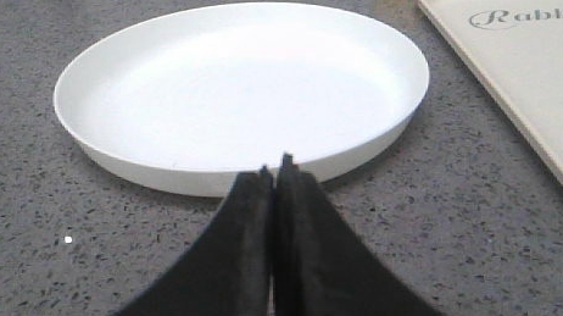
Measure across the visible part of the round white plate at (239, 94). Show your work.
Real span: about 17.4 cm
Opposite edges: (61, 125), (429, 68)
Apparent span = sqrt((429 - 61)^2 + (125 - 68)^2) = 372 px
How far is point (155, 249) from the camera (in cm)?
21.8
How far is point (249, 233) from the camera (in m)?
0.09
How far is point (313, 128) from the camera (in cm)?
28.6
